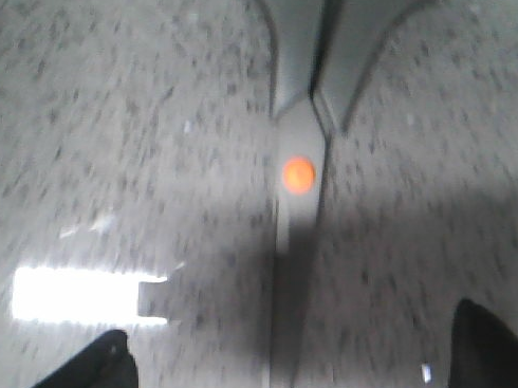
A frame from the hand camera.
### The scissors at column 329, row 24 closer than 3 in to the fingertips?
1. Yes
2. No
2. No

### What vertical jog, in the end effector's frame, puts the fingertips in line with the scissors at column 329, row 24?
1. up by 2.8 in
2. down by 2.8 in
1. up by 2.8 in

